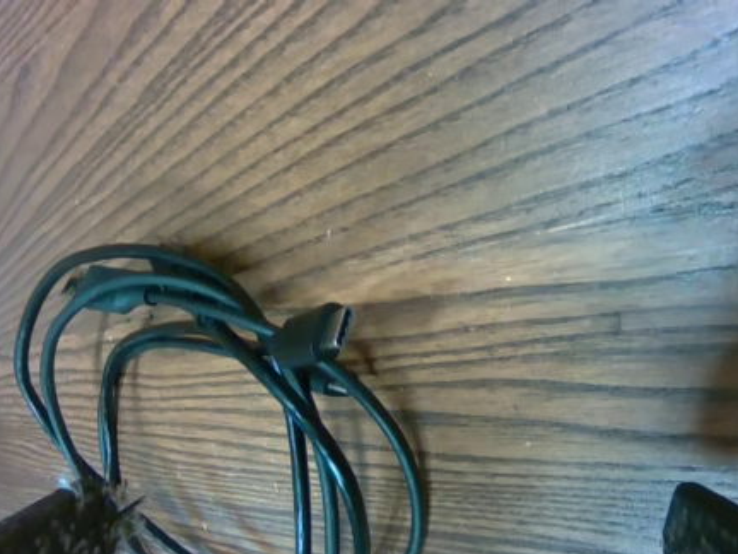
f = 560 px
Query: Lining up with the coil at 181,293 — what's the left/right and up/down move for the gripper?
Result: 6.8 cm left; 0.3 cm up
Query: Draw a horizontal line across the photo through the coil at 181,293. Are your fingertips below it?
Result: yes
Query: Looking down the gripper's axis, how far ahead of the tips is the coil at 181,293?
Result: approx. 8.7 cm
